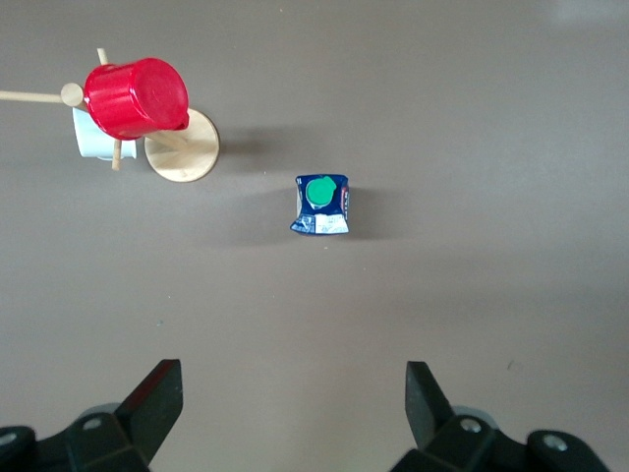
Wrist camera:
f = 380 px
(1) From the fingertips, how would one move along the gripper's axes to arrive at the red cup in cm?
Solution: 16 centimetres left; 18 centimetres up; 21 centimetres forward
